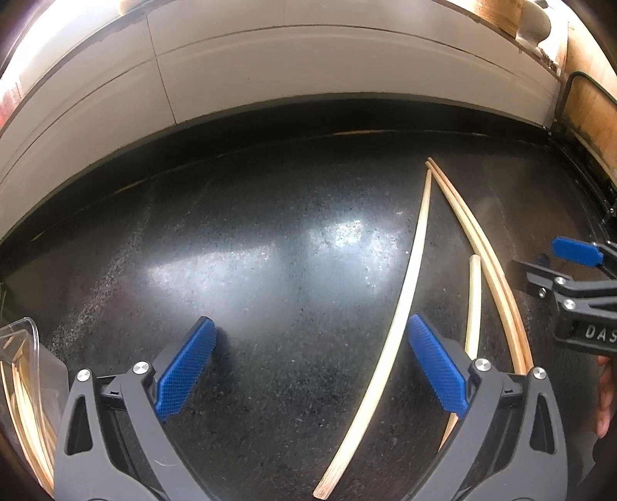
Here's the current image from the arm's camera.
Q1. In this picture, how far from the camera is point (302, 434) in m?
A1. 0.083

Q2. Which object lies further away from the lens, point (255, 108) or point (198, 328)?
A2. point (255, 108)

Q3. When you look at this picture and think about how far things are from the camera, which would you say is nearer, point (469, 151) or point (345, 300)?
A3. point (345, 300)

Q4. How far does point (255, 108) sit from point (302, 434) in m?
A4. 0.236

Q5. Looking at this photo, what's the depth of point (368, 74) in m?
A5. 0.179

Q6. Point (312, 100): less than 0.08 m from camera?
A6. no

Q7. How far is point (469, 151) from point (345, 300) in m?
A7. 0.233

